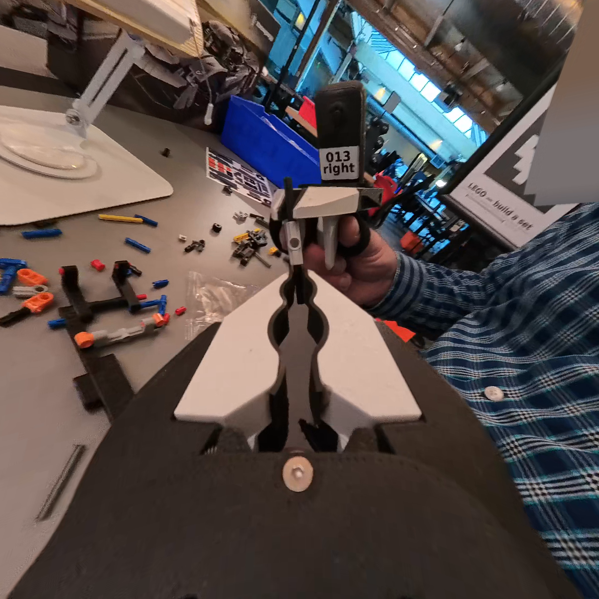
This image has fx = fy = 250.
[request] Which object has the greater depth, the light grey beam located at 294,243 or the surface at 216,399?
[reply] The light grey beam located at 294,243
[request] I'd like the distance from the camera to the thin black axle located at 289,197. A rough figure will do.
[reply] 13 cm
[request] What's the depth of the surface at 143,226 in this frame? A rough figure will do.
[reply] 29 cm
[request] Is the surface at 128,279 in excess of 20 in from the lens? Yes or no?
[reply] No
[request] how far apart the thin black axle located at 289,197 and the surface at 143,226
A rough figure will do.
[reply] 23 cm
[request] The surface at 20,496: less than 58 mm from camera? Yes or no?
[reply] No
